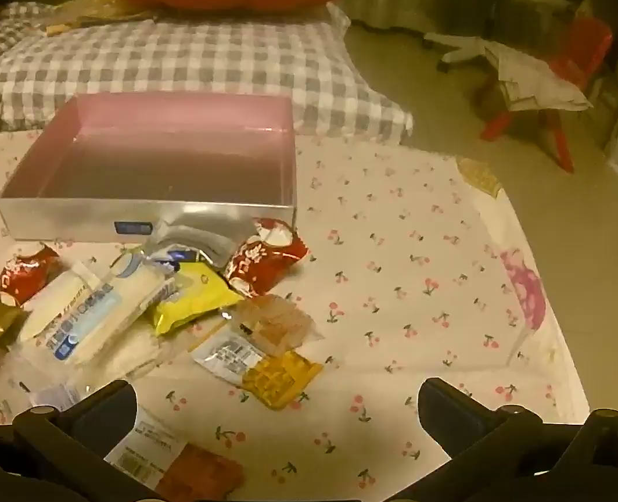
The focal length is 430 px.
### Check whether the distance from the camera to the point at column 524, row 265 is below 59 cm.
Yep

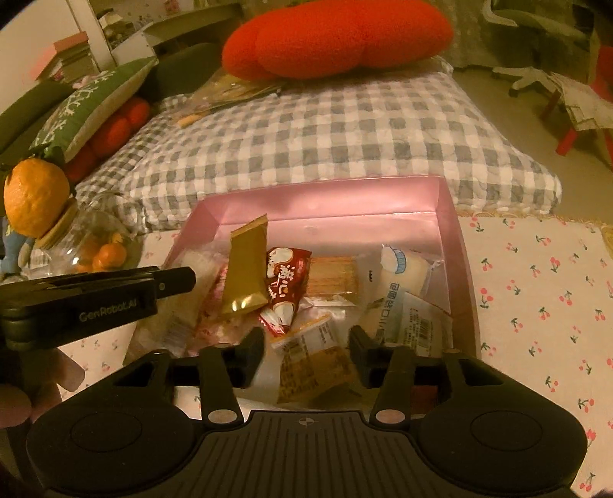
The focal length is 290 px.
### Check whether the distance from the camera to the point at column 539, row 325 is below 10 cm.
Nope

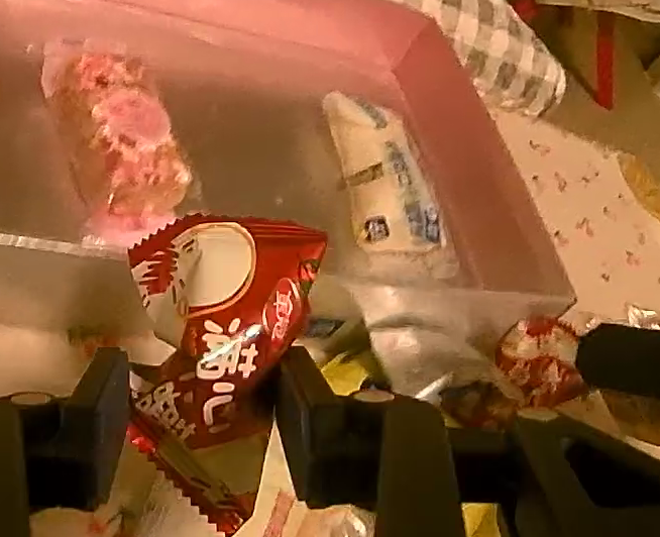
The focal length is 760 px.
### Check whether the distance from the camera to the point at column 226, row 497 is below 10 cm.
Nope

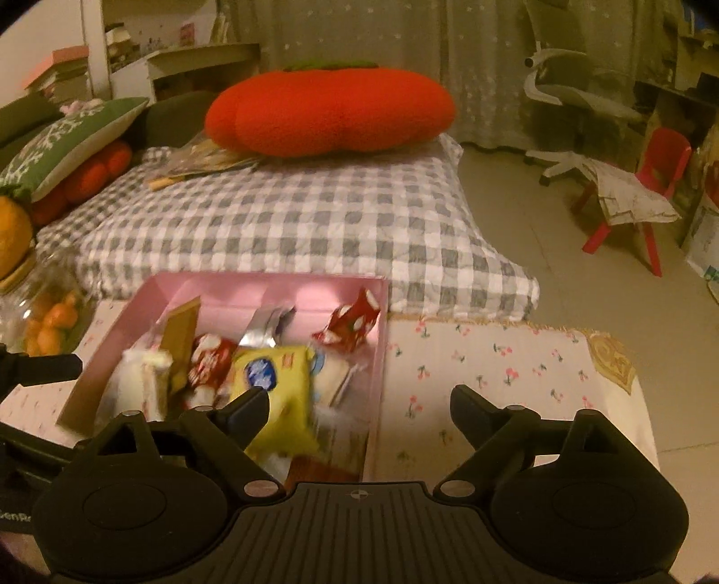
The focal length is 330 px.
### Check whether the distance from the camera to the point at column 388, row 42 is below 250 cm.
Yep

